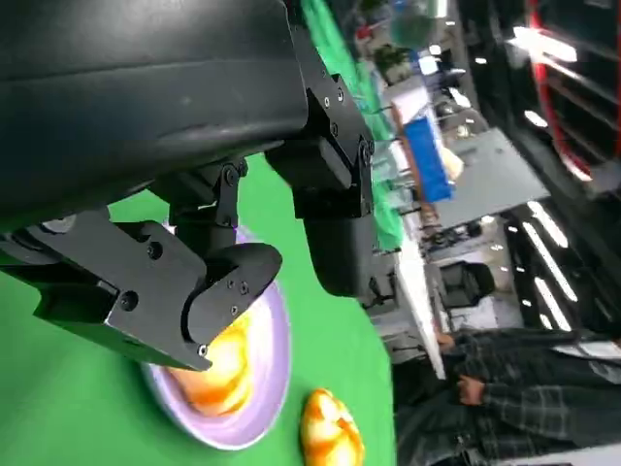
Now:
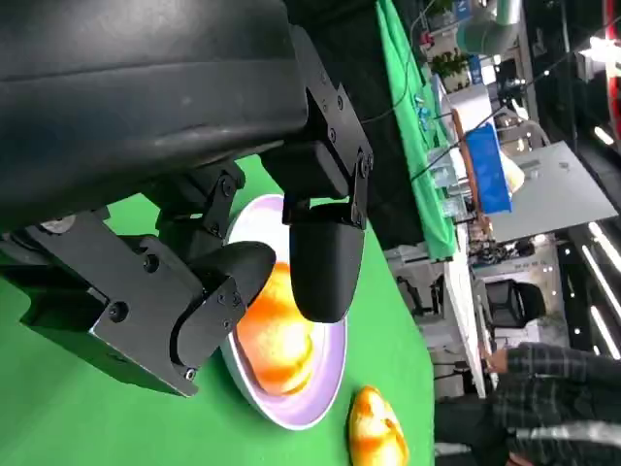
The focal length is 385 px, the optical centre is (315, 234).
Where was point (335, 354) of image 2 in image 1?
[279, 363]
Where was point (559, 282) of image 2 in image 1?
[508, 259]
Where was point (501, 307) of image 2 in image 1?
[455, 288]
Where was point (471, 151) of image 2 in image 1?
[411, 143]
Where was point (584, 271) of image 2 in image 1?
[529, 247]
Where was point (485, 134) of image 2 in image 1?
[423, 125]
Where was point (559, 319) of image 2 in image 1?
[510, 294]
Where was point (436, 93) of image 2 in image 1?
[375, 87]
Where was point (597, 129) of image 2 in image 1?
[528, 113]
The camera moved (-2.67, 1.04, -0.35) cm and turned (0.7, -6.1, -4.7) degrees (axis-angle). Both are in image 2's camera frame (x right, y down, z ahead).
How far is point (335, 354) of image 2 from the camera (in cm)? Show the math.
Match in image 1: (279, 363)
Lens distortion: small
Corrected for the turn = (279, 363) rotated by (-0.7, 6.1, 4.7) degrees = (309, 366)
Shift in x = 309 − 335 = -26 px
Pixels from centre = 309 − 315 = -6 px
Depth = (focal length × move right − pixels from centre × move ahead) / shift = (385 × (-2.67) − (-6) × (-0.35)) / (-26) = (-1027.95 − 2.1) / (-26) = -1030.05 / (-26) = 39.6 cm
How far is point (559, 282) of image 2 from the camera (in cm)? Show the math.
Match in image 1: (508, 259)
Lens distortion: small
Corrected for the turn = (508, 259) rotated by (-0.7, 6.1, 4.7) degrees = (559, 284)
Shift in y = 284 − 282 = 2 px, too small to triangulate
Depth ≈ 395.3 cm
